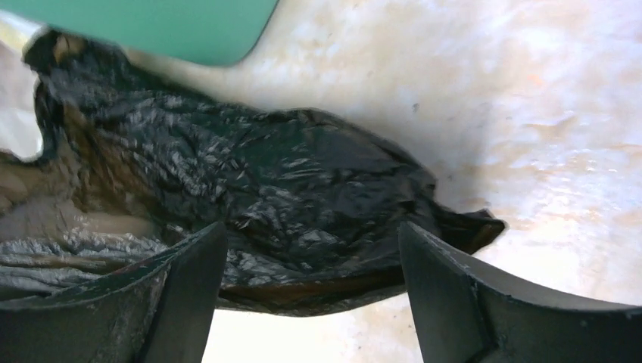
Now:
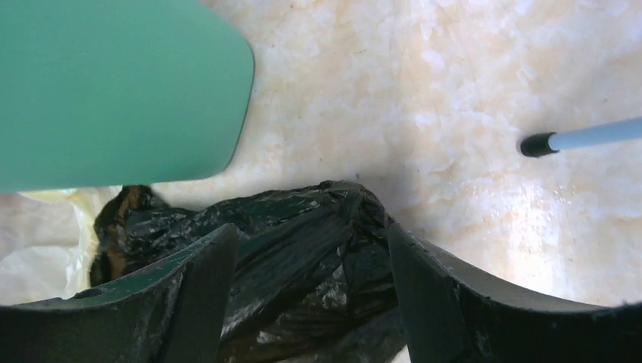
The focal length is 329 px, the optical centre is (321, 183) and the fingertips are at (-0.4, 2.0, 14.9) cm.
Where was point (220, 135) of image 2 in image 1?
[243, 13]
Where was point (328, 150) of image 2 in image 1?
[384, 62]
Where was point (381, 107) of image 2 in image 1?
[479, 11]
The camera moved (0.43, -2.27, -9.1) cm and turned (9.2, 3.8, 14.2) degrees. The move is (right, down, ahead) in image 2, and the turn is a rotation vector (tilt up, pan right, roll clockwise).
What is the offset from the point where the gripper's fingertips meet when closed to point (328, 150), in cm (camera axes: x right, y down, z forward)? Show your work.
Match in image 1: (384, 62)
Lens distortion: small
Without the rotation = (384, 62) rotated by (-9.2, -3.8, -14.2) degrees = (336, 111)
Shift in y = 111 - 150 = -39 px
Pixels from centre = 111 - 183 = -72 px
Depth = (focal length * move down - pixels from centre * move ahead) / shift = (329 * (-2.27) - (-72) * (-9.1)) / (-39) = (-746.83 - 655.2) / (-39) = -1402.03 / (-39) = 35.9 cm
Right of the camera = (x - centre x) * depth / focal length = (328 - 321) * 35.9 / 329 = 0.8 cm
Down from the camera = (y - centre y) * depth / focal length = (150 - 183) * 35.9 / 329 = -3.6 cm
From the fingertips = (right, down, depth) - fingertips = (0.8, -3.6, 35.9) - (-0.4, 2.0, 14.9) = (1.2, -5.6, 21.0) cm
Is that point where the fingertips would close? no
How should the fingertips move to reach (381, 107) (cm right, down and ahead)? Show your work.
Match in image 1: (479, 11)
Lens distortion: small
Without the rotation = (479, 11) rotated by (-9.2, -3.8, -14.2) degrees = (407, 49)
Shift in y = 49 - 107 = -58 px
Pixels from centre = 49 - 183 = -134 px
Depth = (focal length * move down - pixels from centre * move ahead) / shift = (329 * (-2.27) - (-134) * (-9.1)) / (-58) = (-746.83 - 1219.4) / (-58) = -1966.23 / (-58) = 33.9 cm
Right of the camera = (x - centre x) * depth / focal length = (381 - 321) * 33.9 / 329 = 6.2 cm
Down from the camera = (y - centre y) * depth / focal length = (107 - 183) * 33.9 / 329 = -7.8 cm
From the fingertips = (right, down, depth) - fingertips = (6.2, -7.8, 33.9) - (-0.4, 2.0, 14.9) = (6.6, -9.8, 19.0) cm
Is that point where the fingertips would close? no
